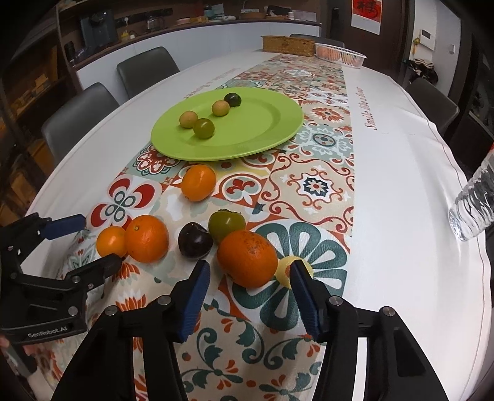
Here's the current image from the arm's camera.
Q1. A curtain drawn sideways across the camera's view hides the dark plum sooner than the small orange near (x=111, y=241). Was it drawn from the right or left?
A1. right

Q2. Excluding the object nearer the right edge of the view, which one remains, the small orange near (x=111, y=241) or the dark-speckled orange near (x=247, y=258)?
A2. the small orange

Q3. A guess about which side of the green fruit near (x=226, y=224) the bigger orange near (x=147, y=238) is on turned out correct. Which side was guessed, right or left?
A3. left

